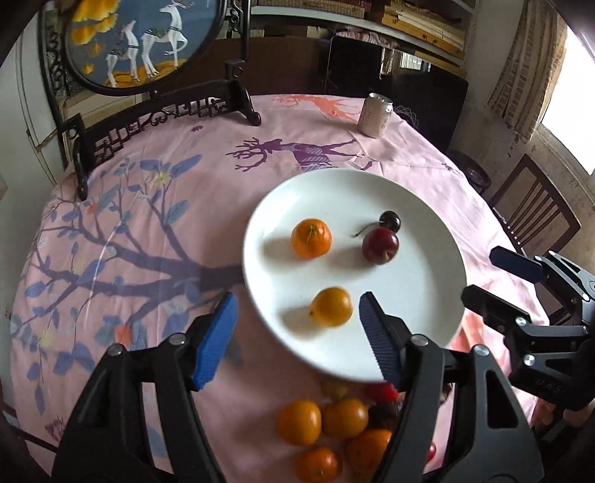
The spot at pixel x=444, y=99 appears at a camera distance of 0.998 metres.
As the crow flies, the spot at pixel x=301, y=165 to the spot at pixel x=209, y=98 is 0.277 metres.
Seen from the camera, of the spot at pixel x=209, y=98 and the spot at pixel x=393, y=96 the further one is the spot at pixel x=393, y=96.
The z-distance from the camera to the spot at pixel x=301, y=165 is 0.334 metres.
The distance between the lens and the spot at pixel x=456, y=340 is 0.195 metres.
The estimated distance from the spot at pixel x=444, y=99 to the spot at pixel x=427, y=253 is 1.349 metres.
Judging by eye, the spot at pixel x=364, y=204 is 0.291 metres from the camera.
